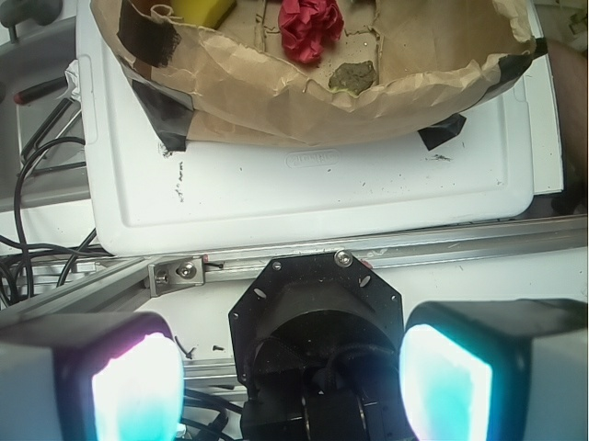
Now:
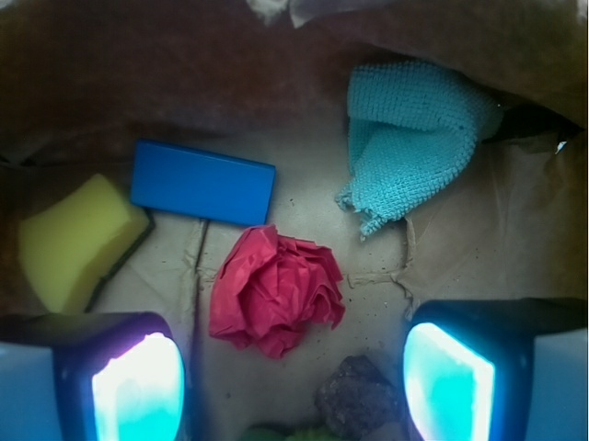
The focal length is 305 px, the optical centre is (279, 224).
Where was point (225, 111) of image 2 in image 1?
out of view
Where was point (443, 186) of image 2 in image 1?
out of view
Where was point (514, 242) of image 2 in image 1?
[436, 11]
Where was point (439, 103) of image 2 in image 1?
out of view
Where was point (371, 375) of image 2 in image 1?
[357, 65]
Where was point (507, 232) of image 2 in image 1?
[432, 6]
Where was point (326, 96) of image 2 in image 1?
out of view
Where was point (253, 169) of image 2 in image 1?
out of view
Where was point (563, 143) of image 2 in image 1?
out of view
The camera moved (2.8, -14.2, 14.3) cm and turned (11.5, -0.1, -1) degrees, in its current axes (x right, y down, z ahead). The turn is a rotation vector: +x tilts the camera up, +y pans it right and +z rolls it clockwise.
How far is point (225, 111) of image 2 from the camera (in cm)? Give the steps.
Same point in image 1: out of view, so can't triangulate
Depth ≈ 14.3 cm
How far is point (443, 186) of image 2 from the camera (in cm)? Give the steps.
Same point in image 1: out of view, so can't triangulate
Depth ≈ 11.7 cm
